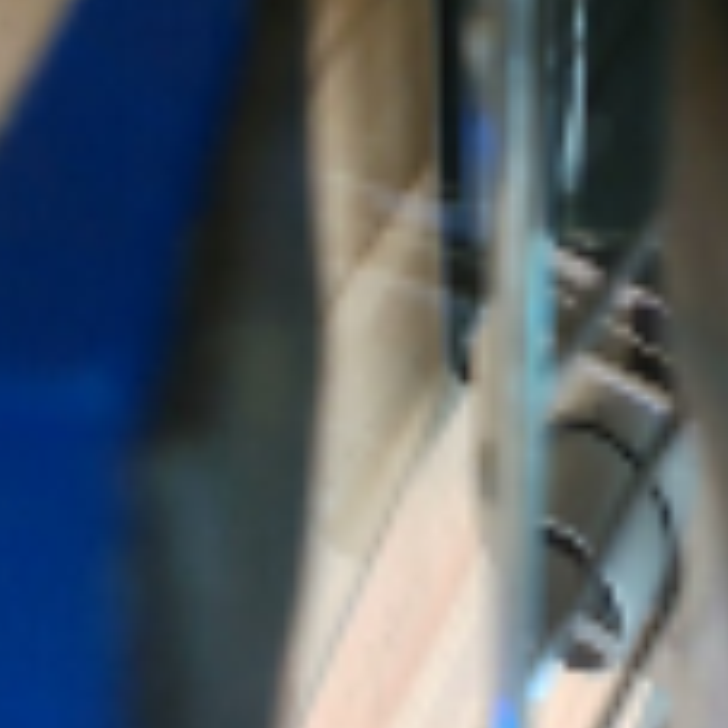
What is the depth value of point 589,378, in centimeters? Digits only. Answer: 25.0
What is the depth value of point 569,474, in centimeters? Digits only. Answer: 24.9
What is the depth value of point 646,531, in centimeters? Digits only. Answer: 24.6
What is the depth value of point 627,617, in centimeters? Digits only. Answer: 24.5
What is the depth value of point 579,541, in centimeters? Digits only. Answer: 24.4
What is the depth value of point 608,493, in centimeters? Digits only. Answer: 24.7
